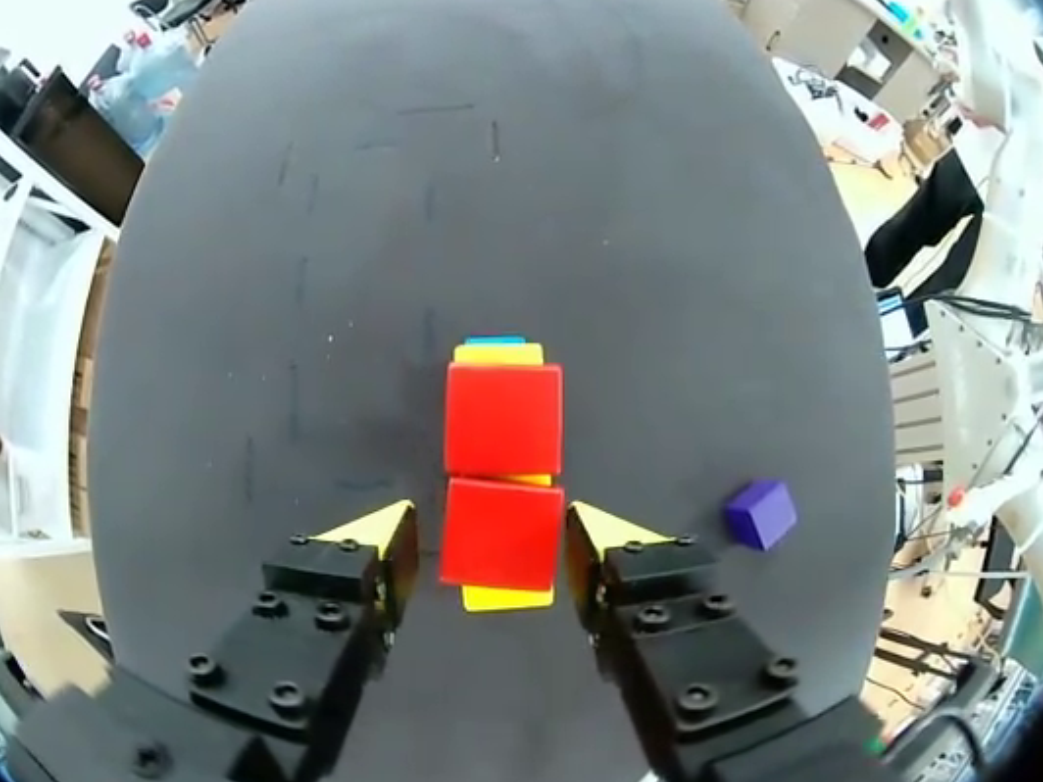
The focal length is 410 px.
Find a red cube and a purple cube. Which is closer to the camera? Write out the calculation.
Red cube: pixel (502, 410), depth ≈ 10.8 cm
Purple cube: pixel (759, 514), depth ≈ 18.3 cm
Compare the depths: 10.8 < 18.3
Closer to the camera: red cube
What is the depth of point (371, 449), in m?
0.22
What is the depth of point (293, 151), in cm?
27.1
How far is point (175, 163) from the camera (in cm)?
27.4
